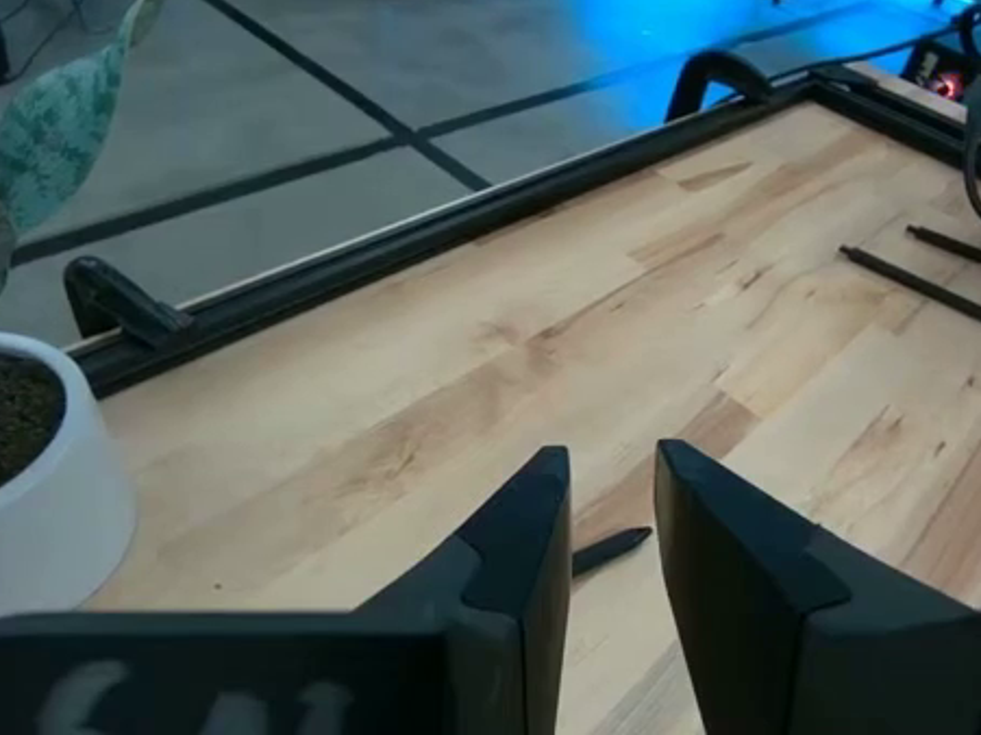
From the tips of the fingers, how far forward along the approach axis is the pen at 607,546? (Unit: cm) A rough figure will do. Leave out the unit. 18
